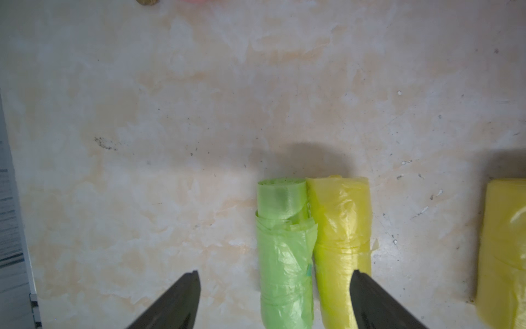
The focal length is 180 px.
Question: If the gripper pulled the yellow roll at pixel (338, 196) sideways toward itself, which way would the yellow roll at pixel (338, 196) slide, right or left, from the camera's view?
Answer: left

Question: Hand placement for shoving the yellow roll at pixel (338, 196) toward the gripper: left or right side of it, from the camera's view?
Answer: right

